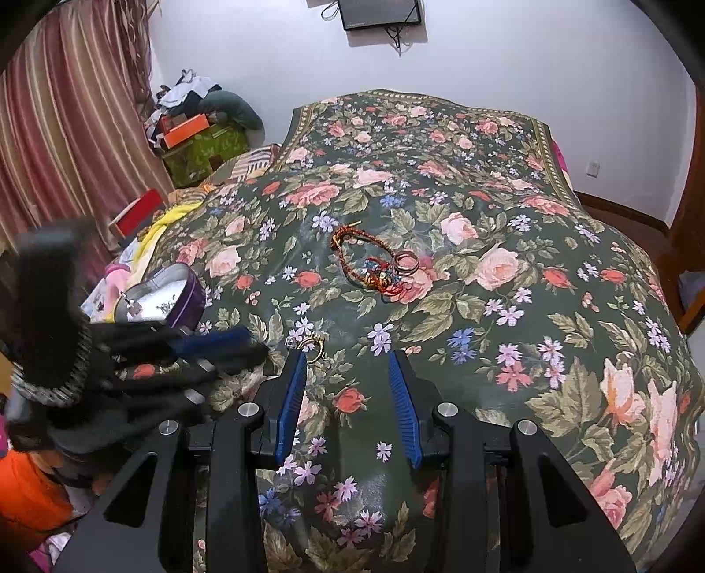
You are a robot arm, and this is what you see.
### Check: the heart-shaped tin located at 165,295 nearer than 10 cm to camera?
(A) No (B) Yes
(A)

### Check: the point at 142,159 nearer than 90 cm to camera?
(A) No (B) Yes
(A)

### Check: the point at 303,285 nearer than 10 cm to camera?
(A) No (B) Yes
(A)

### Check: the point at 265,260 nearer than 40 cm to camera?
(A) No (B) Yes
(B)

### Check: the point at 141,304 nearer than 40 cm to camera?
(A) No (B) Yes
(B)

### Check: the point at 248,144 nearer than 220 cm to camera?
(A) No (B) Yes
(B)

